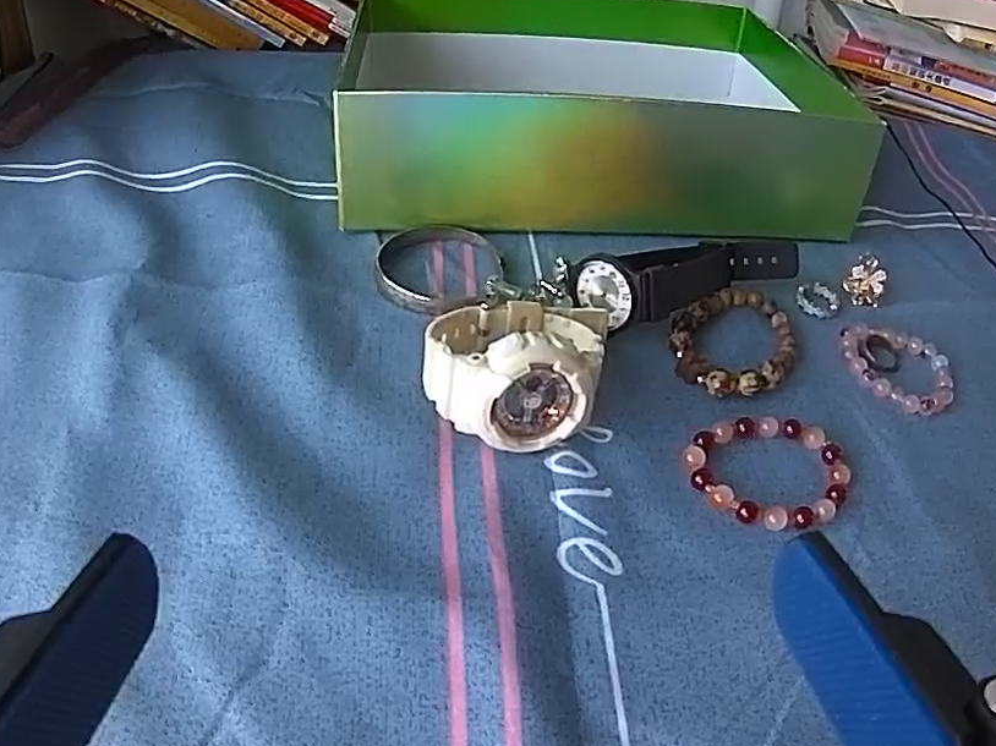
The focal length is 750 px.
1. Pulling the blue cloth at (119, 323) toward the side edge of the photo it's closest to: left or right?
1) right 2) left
2
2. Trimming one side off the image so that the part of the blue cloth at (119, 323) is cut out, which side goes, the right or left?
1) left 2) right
1
